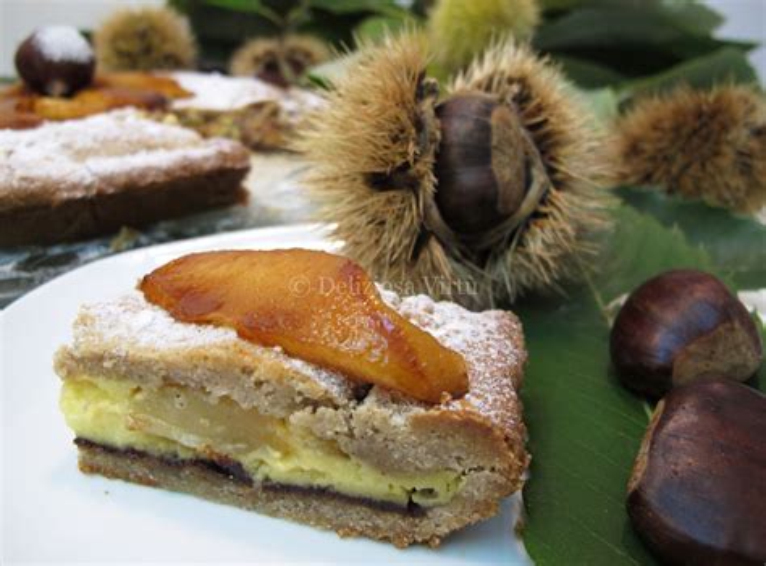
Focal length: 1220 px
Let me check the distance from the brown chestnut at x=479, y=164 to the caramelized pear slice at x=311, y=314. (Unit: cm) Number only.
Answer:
7
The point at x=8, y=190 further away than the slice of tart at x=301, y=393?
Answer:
yep
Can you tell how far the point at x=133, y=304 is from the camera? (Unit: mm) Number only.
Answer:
242
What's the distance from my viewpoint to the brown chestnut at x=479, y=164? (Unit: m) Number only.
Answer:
0.28
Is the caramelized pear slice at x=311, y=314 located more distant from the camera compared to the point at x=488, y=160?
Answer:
nope
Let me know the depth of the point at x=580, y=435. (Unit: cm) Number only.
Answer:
24
